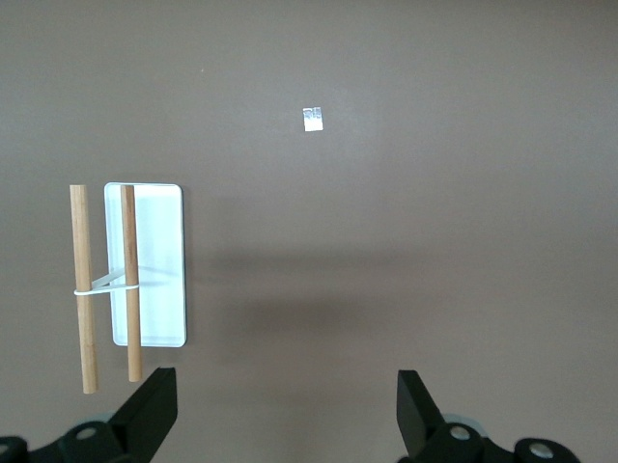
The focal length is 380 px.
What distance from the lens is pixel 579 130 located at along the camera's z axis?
51.5 cm

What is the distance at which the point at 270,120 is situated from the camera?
20.03 inches

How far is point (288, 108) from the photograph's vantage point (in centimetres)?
50.7

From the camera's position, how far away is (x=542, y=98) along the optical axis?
0.51 m

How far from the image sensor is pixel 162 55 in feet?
1.62

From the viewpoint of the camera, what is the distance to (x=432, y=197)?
1.729ft

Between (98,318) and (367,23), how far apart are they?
0.56 m

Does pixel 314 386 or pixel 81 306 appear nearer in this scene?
pixel 81 306

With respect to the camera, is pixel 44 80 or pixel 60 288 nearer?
pixel 44 80

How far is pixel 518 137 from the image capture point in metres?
0.52

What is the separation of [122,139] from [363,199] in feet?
1.13

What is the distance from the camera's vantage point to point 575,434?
1.924ft

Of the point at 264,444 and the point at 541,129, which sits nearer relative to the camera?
the point at 541,129

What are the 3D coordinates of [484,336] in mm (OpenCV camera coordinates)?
(259, 151, 560)

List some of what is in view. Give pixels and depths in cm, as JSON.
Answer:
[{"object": "small white tray", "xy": [158, 260], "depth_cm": 53.6}]

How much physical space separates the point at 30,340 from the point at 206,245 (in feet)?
1.00

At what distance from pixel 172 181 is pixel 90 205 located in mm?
123

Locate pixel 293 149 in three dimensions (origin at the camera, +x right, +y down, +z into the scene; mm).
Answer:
(-26, -118, 515)
